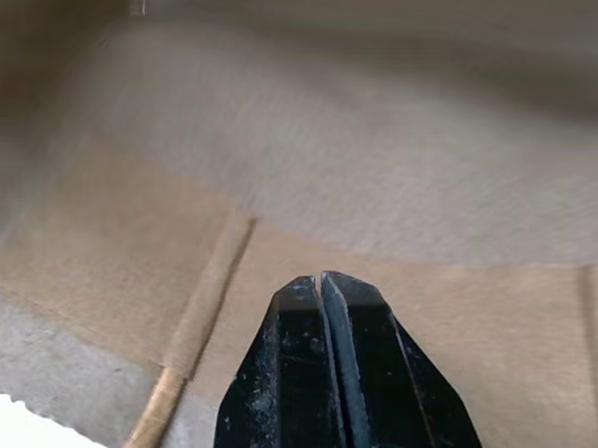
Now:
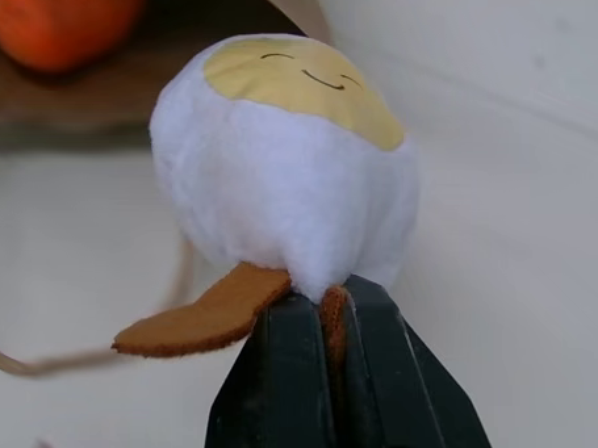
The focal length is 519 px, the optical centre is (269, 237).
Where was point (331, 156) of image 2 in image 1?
out of view
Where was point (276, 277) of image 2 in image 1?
moved
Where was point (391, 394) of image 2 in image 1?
on the gripper
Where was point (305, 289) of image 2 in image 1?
moved
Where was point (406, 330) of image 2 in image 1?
on the gripper
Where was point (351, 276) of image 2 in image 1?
on the gripper
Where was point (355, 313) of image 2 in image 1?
on the gripper
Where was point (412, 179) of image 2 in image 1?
out of view
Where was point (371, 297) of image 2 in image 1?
on the gripper
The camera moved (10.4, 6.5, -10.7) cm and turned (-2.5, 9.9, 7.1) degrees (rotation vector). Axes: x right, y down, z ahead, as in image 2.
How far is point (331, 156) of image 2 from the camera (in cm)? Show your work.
Match in image 1: out of view, so can't triangulate
Estimated depth ~ 9.7 cm
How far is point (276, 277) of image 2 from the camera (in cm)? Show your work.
Match in image 1: it moved, so can't triangulate
Estimated depth ~ 8.9 cm
